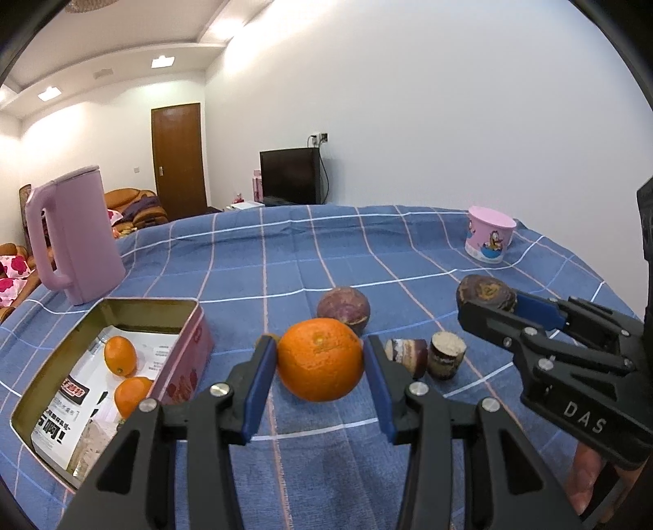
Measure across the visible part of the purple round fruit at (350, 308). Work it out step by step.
Real size ≈ 4.6 cm
Edges: (322, 296), (369, 317)
Size in the image = sqrt((369 - 322)^2 + (317 - 296)^2) = 51 px
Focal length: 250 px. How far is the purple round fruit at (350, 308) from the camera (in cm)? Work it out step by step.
Distance = focal length * real size / size in the image = 250 * 4.6 / 51 = 22.5 cm
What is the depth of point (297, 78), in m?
1.523
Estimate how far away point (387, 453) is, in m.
0.130
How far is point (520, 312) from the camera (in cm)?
12.3
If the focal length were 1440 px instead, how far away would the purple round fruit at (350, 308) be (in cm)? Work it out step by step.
Distance = focal length * real size / size in the image = 1440 * 4.6 / 51 = 129.9 cm
